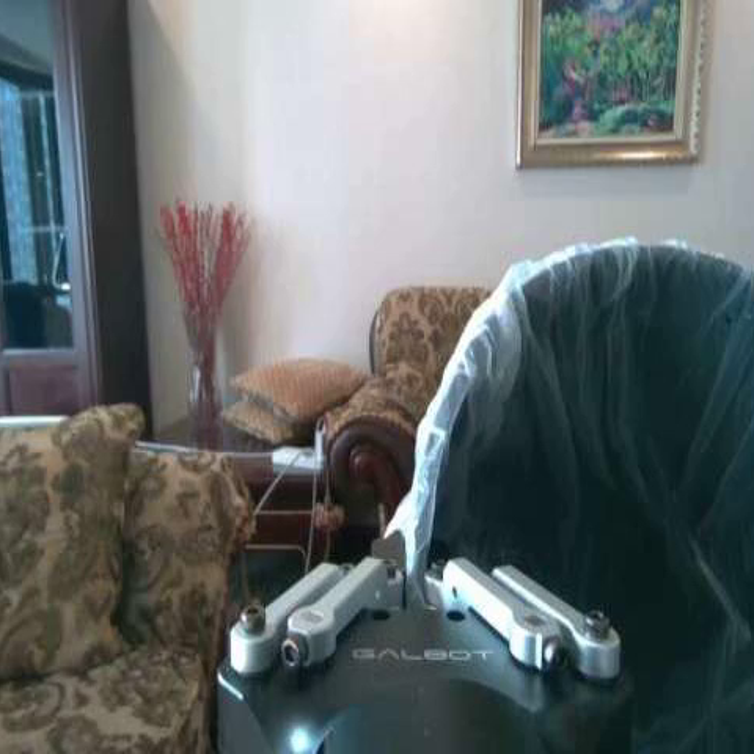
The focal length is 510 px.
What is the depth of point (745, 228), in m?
2.325
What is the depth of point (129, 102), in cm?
239.6
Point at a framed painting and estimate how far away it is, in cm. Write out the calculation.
Location: (610, 66)
Edge pixels: (520, 84), (699, 84)
Apparent size = 699 − 520 = 179 px
Real size ≈ 79.4 cm
Distance from the camera = focal length × real size ÷ apparent size = 510 × 79.4 ÷ 179 = 226.2 cm
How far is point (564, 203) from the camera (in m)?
2.373
